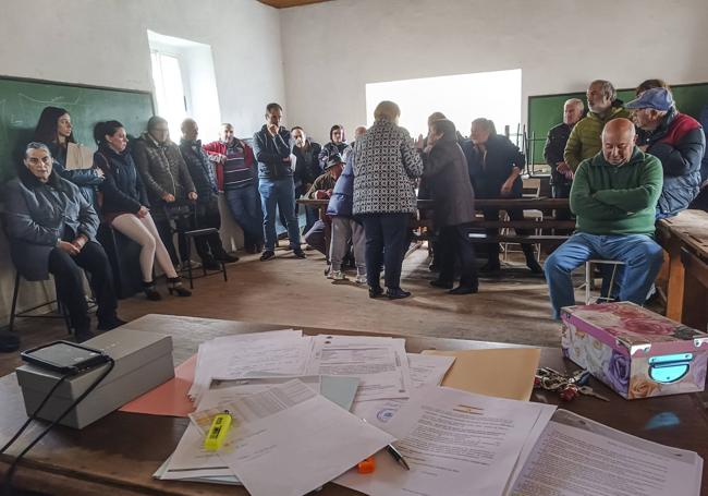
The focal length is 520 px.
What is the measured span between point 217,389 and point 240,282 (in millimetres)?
3650

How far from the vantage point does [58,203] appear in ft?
11.2

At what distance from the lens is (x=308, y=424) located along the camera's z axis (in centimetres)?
84

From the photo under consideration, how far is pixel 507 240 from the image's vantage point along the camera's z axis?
4.11 m

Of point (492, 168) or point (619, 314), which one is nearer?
point (619, 314)

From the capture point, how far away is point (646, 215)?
9.29 feet

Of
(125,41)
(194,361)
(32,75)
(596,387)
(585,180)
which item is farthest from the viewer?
(125,41)

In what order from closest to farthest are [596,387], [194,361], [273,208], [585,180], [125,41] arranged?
[596,387]
[194,361]
[585,180]
[125,41]
[273,208]

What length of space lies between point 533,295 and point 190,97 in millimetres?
4340

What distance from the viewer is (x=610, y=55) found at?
5996 millimetres

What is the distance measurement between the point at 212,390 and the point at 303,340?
0.27 metres

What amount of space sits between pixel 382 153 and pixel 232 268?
2.32 m

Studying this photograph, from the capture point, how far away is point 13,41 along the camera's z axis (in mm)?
3648

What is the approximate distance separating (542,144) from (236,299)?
14.5ft

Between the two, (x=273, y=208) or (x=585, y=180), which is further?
(x=273, y=208)

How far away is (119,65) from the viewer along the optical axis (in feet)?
14.9

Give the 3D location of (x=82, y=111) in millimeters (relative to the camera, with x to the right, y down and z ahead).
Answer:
(-2163, -1083, 4145)

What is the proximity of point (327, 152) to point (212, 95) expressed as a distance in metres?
1.44

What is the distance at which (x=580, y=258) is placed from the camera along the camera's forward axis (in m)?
2.92

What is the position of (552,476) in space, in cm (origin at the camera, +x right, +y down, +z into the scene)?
(27, 31, 70)

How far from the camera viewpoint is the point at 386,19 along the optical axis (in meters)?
6.80

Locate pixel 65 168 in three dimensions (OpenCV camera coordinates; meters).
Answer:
(-2.10, -0.58, 3.80)

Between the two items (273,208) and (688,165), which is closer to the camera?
(688,165)
